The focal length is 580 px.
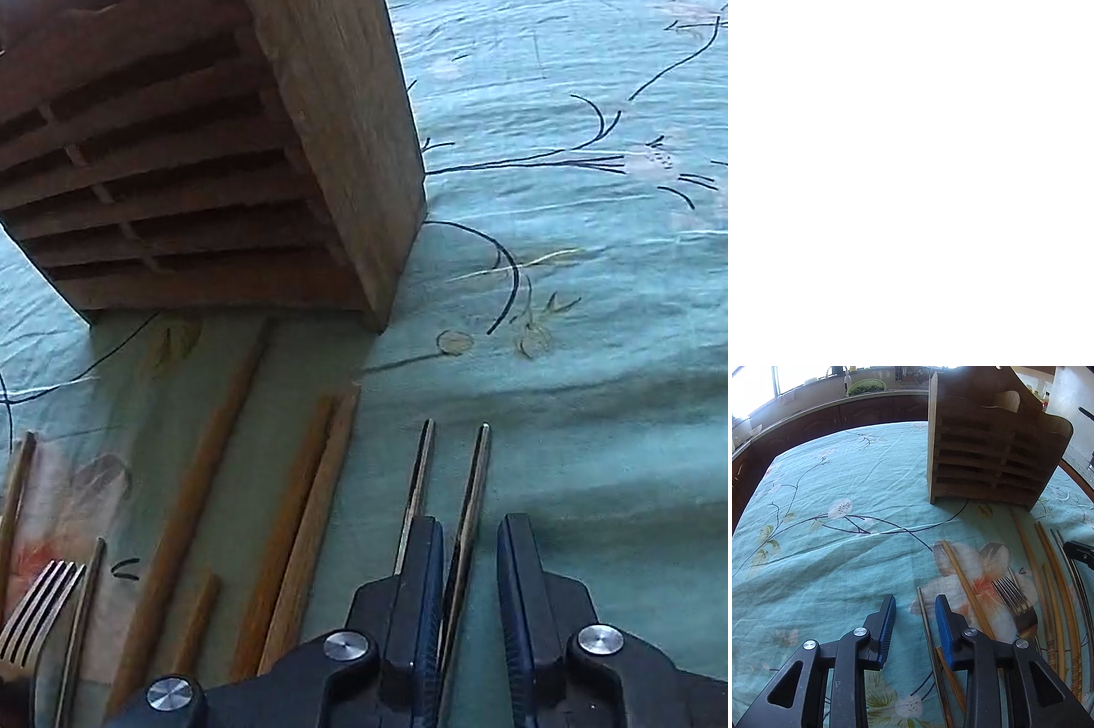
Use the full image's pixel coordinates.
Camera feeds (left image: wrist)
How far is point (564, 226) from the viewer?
0.164 metres

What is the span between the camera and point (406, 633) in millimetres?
79

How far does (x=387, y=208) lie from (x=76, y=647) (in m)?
0.152

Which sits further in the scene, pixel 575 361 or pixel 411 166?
pixel 411 166

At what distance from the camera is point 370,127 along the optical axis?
0.142 m

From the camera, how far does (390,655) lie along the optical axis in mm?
74

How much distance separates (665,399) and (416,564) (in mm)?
71

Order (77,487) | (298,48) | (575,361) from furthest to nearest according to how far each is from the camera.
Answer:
(77,487) > (575,361) > (298,48)

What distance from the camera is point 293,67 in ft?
0.352

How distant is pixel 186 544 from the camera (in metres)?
0.141

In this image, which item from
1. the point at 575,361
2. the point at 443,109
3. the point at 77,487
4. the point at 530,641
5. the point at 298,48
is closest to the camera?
the point at 530,641

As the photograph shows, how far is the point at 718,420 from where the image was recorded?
114 millimetres

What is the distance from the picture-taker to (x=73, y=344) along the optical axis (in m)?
0.212

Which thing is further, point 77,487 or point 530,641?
point 77,487

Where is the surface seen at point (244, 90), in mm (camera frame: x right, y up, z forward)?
(-26, 55, 107)

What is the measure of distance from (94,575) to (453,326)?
125 mm

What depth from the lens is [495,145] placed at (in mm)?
199

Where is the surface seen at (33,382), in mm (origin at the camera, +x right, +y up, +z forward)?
(-137, -6, 208)

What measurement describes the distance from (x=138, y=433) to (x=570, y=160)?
16.9 cm

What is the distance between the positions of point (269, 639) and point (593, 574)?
0.072 meters

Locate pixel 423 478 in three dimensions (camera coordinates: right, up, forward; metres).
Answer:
(0.014, -0.027, 0.131)

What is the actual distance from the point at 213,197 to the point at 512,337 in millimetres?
85

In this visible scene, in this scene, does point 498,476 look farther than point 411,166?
No
